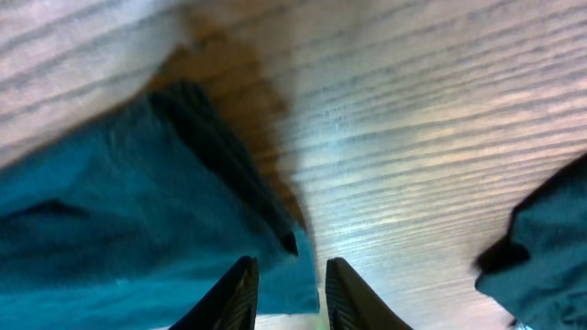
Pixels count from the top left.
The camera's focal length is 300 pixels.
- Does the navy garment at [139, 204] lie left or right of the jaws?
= left
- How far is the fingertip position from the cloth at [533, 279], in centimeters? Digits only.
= 19.1
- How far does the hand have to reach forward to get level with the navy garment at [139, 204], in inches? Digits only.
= 1.6
